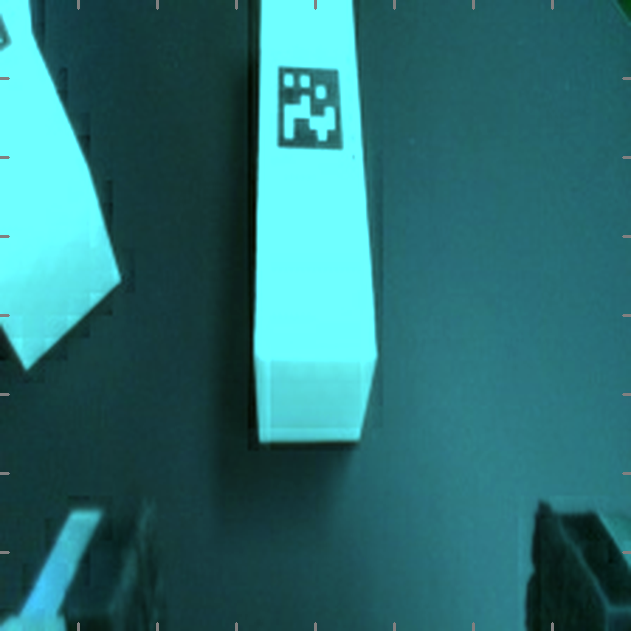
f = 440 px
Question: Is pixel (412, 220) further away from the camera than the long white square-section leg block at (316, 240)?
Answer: Yep.

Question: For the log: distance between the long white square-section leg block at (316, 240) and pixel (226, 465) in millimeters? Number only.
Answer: 46

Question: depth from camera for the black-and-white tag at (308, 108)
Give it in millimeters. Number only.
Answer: 134

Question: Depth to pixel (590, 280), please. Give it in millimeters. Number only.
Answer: 161

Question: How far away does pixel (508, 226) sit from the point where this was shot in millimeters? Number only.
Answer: 166

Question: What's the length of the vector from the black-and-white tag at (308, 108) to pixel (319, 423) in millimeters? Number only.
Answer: 53

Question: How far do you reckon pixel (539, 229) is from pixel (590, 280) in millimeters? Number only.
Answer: 20

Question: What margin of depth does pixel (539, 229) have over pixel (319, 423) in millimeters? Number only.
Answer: 40

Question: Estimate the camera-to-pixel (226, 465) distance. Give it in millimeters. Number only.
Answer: 129

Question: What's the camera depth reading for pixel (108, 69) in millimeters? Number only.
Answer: 174

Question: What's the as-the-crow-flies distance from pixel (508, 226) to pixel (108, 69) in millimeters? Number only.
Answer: 157

